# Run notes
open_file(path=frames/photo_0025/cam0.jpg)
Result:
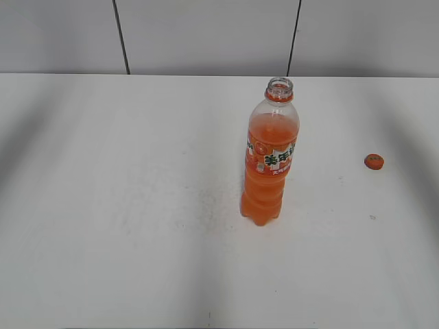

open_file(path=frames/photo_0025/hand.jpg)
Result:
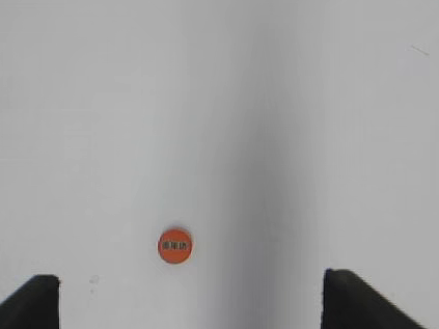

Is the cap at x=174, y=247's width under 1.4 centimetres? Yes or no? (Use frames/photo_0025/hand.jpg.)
No.
